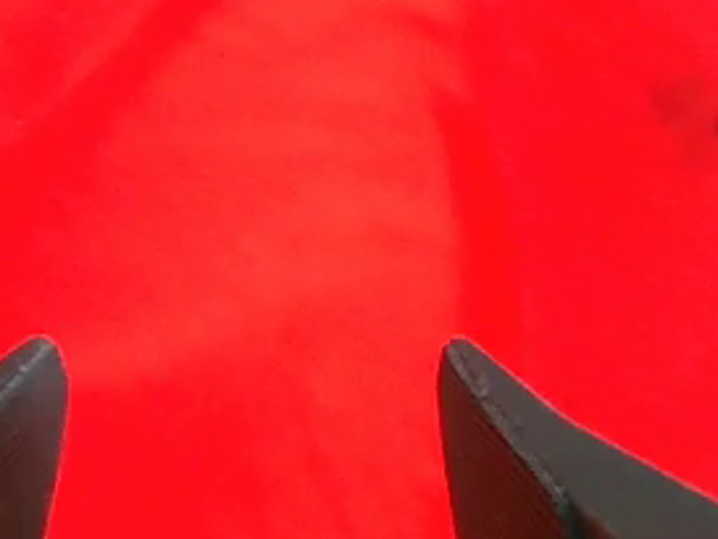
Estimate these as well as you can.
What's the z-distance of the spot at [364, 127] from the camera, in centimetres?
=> about 43.4 centimetres
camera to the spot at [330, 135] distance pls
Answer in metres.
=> about 0.424 metres
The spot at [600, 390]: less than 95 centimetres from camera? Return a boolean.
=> true
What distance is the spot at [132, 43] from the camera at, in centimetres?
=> about 38.0 centimetres
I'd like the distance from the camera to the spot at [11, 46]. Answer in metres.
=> about 0.352 metres
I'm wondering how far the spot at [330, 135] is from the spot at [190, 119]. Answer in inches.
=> about 2.5 inches
